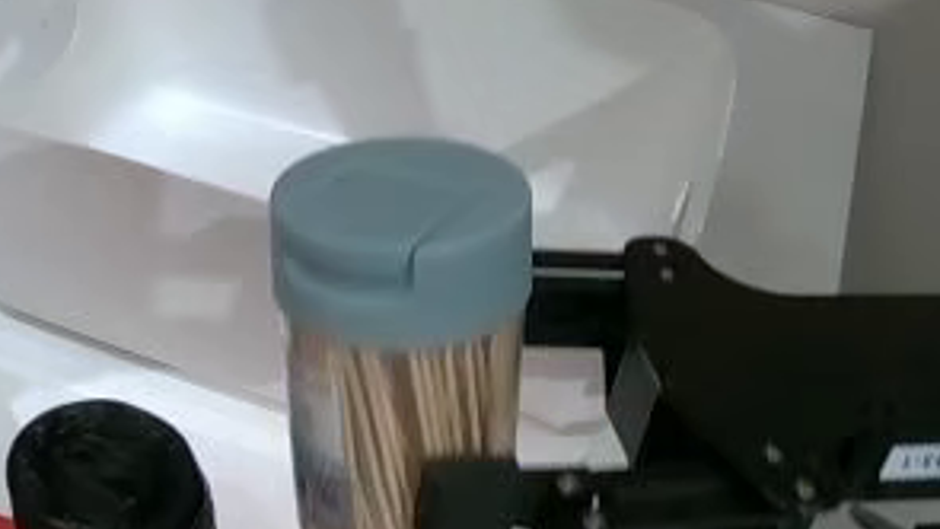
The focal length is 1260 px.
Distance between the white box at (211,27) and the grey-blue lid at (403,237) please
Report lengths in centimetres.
About 42.9 cm.
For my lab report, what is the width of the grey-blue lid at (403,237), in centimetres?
About 4.6 cm.
